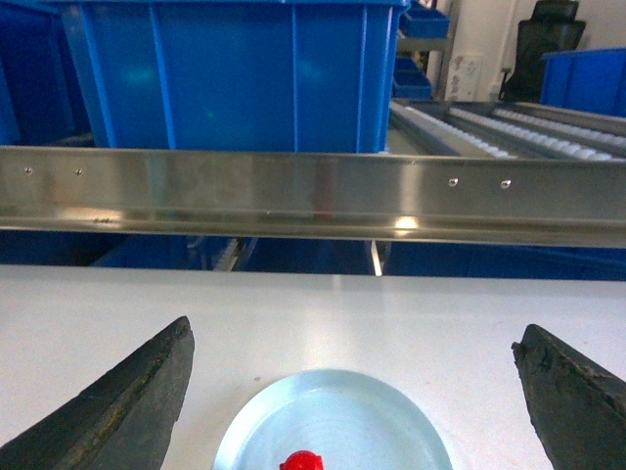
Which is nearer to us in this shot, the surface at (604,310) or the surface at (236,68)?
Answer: surface at (236,68)
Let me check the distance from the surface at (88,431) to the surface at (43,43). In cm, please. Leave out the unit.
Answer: 59.2
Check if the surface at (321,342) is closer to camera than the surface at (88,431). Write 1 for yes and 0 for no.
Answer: 0
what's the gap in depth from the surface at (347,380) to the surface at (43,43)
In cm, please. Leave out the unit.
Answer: 11.1
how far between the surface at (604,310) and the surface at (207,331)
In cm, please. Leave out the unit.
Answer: 49.4
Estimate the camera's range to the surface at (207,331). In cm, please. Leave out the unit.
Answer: 44.7
